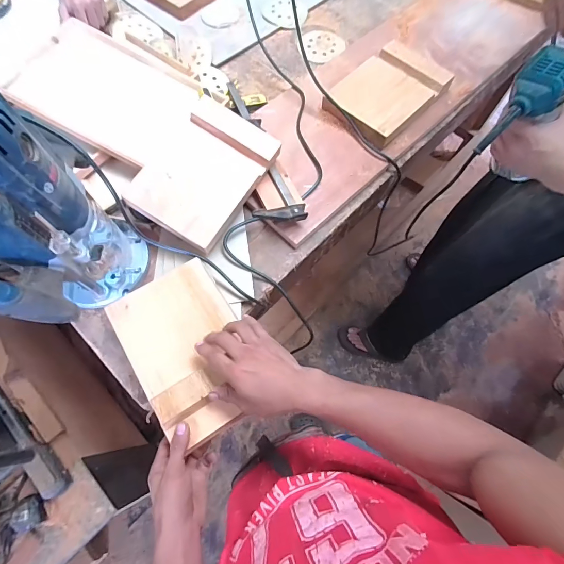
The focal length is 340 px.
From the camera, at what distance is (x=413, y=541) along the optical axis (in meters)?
0.252

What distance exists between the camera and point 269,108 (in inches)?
29.56

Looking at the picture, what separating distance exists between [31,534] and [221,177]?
33.43 inches

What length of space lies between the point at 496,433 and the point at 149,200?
1.932ft

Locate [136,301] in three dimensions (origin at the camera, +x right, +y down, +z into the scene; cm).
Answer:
(-23.0, 3.1, 53.4)

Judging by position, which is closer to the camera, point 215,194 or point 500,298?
point 215,194

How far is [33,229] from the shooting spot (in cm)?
40.6

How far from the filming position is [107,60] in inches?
29.21

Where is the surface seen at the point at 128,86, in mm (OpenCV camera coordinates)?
(-325, -412, 719)

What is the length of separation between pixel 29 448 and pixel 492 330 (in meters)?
1.615

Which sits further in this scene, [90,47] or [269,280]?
[90,47]

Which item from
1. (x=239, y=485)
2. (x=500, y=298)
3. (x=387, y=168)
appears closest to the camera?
(x=239, y=485)

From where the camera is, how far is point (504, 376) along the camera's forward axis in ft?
4.428

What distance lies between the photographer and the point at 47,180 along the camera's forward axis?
40.6cm

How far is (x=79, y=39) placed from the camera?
0.751 m

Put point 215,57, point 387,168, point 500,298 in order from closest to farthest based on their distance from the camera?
point 387,168
point 215,57
point 500,298

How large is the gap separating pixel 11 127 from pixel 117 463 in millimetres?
816

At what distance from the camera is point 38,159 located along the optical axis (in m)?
0.395

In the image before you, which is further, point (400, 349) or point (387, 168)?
point (400, 349)

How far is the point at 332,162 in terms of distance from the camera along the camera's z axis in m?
0.710

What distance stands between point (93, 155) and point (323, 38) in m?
0.644

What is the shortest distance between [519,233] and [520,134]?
12.61 inches

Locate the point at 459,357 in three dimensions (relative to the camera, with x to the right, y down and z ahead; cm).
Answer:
(74.8, 31.9, 140.1)
